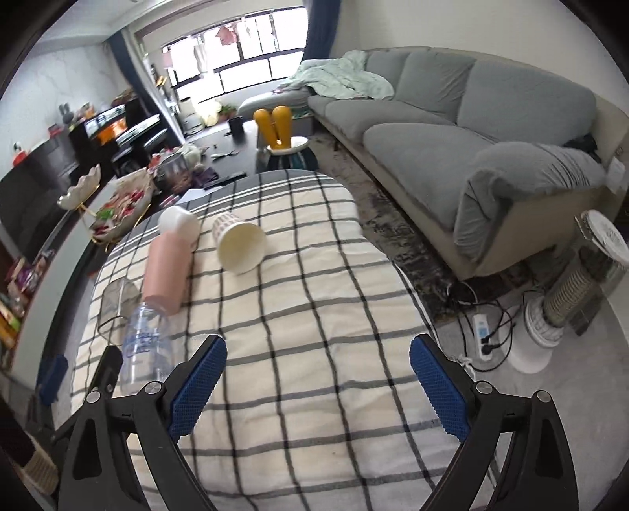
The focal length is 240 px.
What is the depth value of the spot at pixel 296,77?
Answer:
approximately 2161 mm
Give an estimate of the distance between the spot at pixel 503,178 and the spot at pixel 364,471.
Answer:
approximately 492 mm
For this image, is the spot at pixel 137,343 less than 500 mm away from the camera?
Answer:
yes
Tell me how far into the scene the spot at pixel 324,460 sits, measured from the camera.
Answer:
approximately 171 mm
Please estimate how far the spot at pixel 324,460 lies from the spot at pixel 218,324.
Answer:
approximately 202 mm
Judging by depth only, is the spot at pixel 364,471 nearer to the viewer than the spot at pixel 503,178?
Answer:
yes
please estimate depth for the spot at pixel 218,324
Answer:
approximately 284 mm
